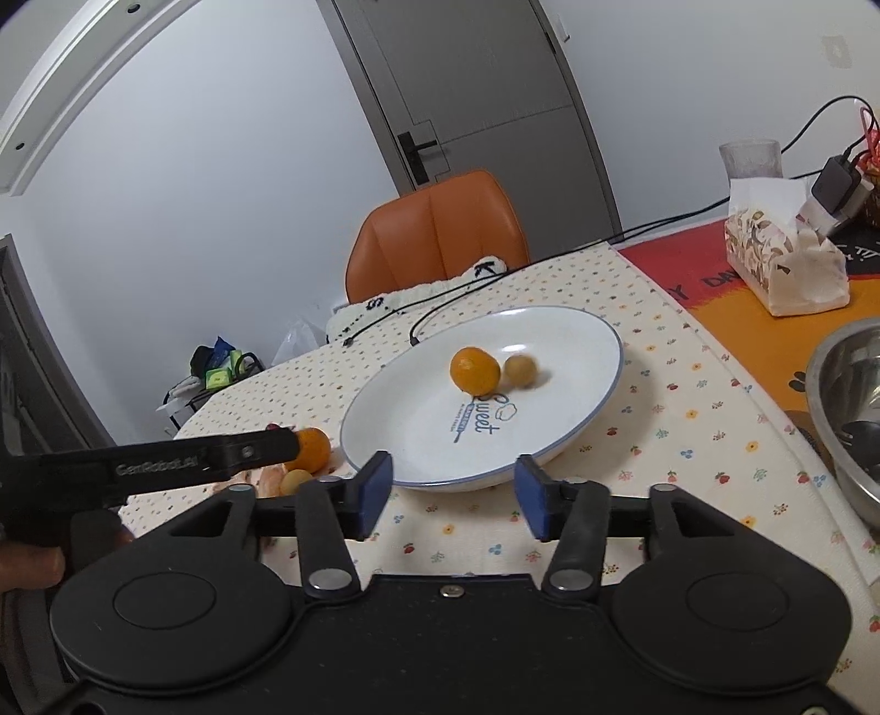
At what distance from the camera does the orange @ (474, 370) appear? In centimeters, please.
Looking through the camera, the orange @ (474, 370) is about 30.4 cm away.
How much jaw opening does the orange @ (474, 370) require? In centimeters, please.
Measured across, the orange @ (474, 370) comes to 3.9 cm.
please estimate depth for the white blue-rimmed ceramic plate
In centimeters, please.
Seen from the camera, the white blue-rimmed ceramic plate lies at a depth of 29.1 cm.
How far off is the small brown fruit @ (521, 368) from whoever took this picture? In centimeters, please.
Relative to the camera, the small brown fruit @ (521, 368) sits at a depth of 30.5 cm.
